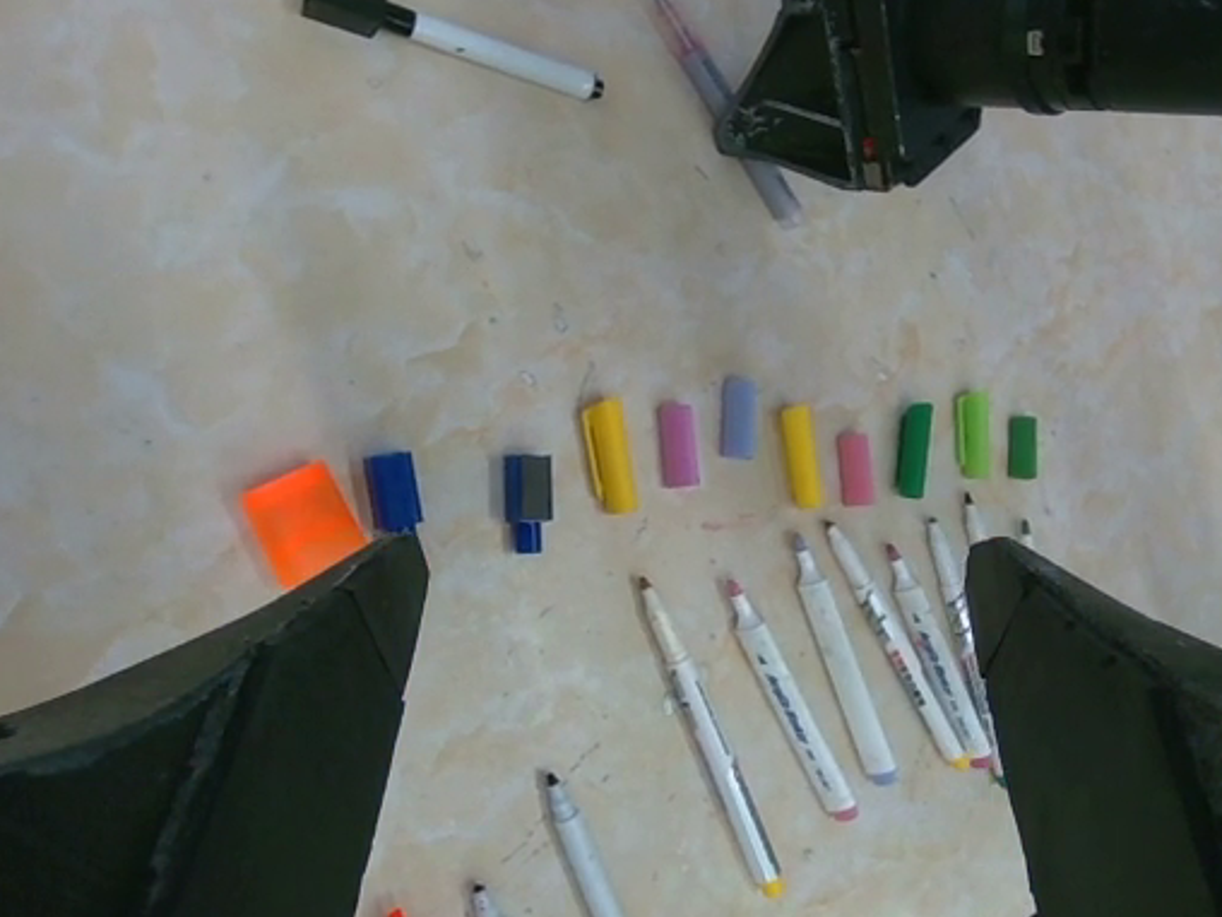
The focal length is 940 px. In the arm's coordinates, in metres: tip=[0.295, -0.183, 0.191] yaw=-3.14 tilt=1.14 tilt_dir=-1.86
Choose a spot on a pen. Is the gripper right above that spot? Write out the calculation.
Pen: at (689, 691)
Where the gripper would land: (411, 592)
Offset right in the image ≈ 0.102 m
Offset up in the image ≈ -0.034 m
Image right, in the arm's axes = (cos(yaw), sin(yaw)) = (cos(-3.14), sin(-3.14)) = (-1.000, -0.002)
Image up, in the arm's axes = (-sin(yaw), cos(yaw)) = (0.002, -1.000)
Move = offset right × image right + offset up × image up = 0.102 × (-1.000, -0.002) + (-0.034) × (0.002, -1.000) = (-0.102, 0.034) m
New position = tip + move = (0.295, -0.183) + (-0.102, 0.034) = (0.193, -0.149) m
Length of the move = √((-0.102)² + 0.034²) = 0.108 m
Lined up (within 0.02 m)? 0.108 ≥ 0.02, so no
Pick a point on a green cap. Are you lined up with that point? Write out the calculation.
Green cap: at (912, 453)
Where the gripper would land: (411, 592)
Offset right in the image ≈ 0.212 m
Offset up in the image ≈ 0.064 m
Image right, in the arm's axes = (cos(yaw), sin(yaw)) = (cos(-3.14), sin(-3.14)) = (-1.000, -0.002)
Image up, in the arm's axes = (-sin(yaw), cos(yaw)) = (0.002, -1.000)
Move = offset right × image right + offset up × image up = 0.212 × (-1.000, -0.002) + 0.064 × (0.002, -1.000) = (-0.212, -0.064) m
New position = tip + move = (0.295, -0.183) + (-0.212, -0.064) = (0.083, -0.247) m
Length of the move = √((-0.212)² + (-0.064)²) = 0.221 m
Lined up (within 0.02 m)? 0.221 ≥ 0.02, so no
